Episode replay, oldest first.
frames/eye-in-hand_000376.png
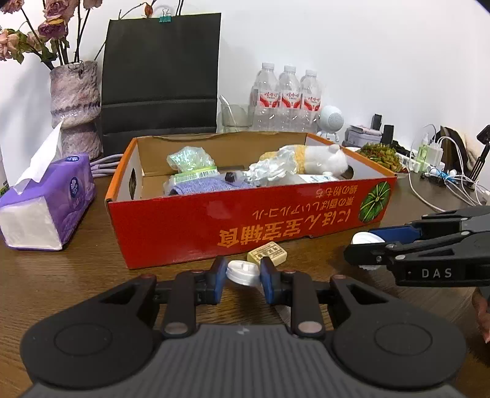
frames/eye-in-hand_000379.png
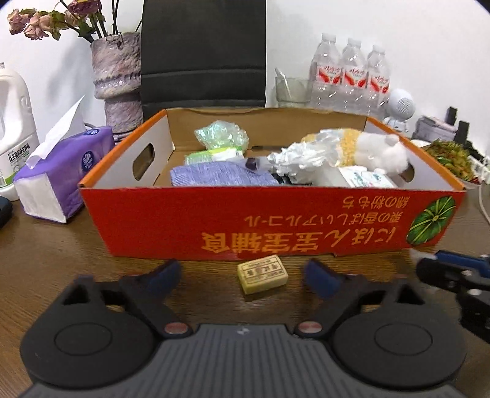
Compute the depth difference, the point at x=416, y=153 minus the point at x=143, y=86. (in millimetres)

-184 mm

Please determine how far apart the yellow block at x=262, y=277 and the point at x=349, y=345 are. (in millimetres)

105 mm

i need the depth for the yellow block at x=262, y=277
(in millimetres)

151 mm

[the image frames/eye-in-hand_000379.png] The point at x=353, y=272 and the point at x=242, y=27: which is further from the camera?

the point at x=242, y=27

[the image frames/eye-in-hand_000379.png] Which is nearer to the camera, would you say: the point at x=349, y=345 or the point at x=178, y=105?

the point at x=349, y=345

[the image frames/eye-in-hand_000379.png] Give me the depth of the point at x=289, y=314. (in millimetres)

139 mm

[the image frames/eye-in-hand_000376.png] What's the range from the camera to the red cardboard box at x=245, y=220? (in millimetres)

200 mm

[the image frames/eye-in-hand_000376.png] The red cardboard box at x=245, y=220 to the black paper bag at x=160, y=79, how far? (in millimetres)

384 mm

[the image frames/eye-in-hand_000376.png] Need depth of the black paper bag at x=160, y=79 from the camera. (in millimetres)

403 mm

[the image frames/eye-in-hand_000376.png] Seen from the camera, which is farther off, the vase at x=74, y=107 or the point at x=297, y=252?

the vase at x=74, y=107

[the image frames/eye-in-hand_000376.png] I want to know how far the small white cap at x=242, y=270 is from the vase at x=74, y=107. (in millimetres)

499 mm

